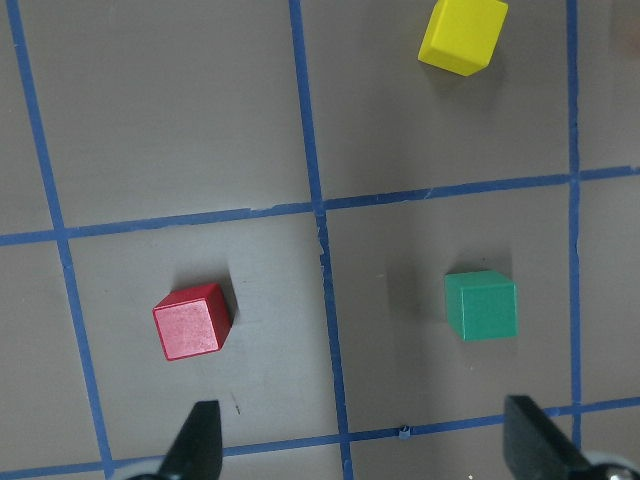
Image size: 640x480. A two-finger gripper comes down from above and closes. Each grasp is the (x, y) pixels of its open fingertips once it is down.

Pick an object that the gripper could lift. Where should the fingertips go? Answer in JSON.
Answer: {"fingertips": [[473, 259], [489, 342]]}

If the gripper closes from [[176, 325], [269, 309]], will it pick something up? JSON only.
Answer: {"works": false, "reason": "finger_hits_object"}

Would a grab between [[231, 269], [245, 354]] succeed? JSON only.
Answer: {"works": false, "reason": "slips"}

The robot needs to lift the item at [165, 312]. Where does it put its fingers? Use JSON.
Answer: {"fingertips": [[179, 277], [207, 358]]}

